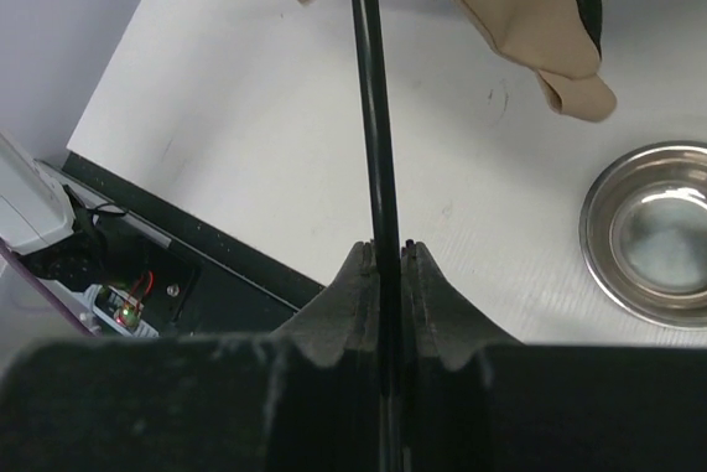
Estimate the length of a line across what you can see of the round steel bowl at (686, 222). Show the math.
Actual span ≈ 13.2 cm
Opposite edges: (685, 143), (685, 326)
Apparent span = 326 - 143 = 183 px
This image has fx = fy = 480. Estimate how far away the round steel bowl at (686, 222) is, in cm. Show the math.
Distance = focal length * actual span / apparent span = 480 * 13.2 / 183 = 34.6 cm
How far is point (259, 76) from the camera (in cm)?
58.4
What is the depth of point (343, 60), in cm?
54.0
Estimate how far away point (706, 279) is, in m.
0.349
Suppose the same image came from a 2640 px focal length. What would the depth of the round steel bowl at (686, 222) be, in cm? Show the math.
Distance = focal length * actual span / apparent span = 2640 * 13.2 / 183 = 190.4 cm
